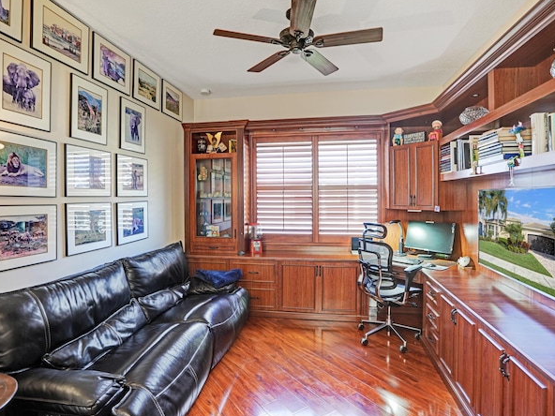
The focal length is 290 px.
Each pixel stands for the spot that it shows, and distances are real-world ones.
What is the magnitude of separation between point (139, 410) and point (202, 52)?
3.00 meters

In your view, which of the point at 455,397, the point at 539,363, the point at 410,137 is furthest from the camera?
the point at 410,137

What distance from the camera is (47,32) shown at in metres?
2.10

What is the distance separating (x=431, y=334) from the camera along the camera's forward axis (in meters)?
2.72

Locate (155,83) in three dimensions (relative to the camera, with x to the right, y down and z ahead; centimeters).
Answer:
(-145, -148, 342)

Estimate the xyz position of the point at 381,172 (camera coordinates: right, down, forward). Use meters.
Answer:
(1.39, -0.47, 3.84)

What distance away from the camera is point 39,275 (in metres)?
2.09

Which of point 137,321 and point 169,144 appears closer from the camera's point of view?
point 137,321

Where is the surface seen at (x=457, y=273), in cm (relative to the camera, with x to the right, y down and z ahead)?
(175, 63, 280)

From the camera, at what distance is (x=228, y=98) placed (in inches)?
166

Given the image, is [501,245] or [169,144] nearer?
[501,245]

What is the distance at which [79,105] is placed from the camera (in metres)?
2.38

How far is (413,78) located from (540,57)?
5.24 ft

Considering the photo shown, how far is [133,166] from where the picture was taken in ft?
10.1

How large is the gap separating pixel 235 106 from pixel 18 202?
114 inches

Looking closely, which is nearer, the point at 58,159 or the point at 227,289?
the point at 58,159

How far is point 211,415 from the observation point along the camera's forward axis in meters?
2.06

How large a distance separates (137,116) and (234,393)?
285 centimetres

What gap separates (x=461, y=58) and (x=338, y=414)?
3.53 metres

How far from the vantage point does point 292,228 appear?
406 centimetres

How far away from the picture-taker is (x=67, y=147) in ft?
7.48

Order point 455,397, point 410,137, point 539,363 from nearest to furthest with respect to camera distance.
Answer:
point 539,363, point 455,397, point 410,137

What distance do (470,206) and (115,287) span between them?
351 cm
